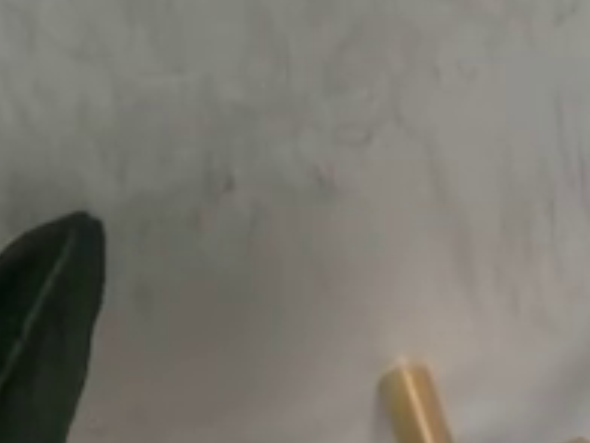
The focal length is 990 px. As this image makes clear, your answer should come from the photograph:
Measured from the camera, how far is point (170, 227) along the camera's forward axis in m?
0.160

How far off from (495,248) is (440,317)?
0.021 m

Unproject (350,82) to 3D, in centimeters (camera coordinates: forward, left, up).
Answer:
(14.5, -0.9, 2.0)

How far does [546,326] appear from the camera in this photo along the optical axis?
0.207 meters

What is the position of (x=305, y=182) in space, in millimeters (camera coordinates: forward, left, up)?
(159, -2, 6)

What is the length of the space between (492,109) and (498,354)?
2.83 inches

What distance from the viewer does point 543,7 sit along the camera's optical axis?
0.143 metres

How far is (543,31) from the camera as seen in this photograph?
0.480 feet

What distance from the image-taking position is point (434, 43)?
14.3 cm

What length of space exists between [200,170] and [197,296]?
0.100ft

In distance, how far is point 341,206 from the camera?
6.51 inches

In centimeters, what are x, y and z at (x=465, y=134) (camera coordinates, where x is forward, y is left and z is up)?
(15.9, -2.8, 1.4)

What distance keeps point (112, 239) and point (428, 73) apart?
0.056 meters

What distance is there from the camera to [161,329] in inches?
7.00

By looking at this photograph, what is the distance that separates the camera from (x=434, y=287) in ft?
0.616

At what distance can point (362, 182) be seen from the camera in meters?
0.162

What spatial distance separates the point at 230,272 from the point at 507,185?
2.00 inches
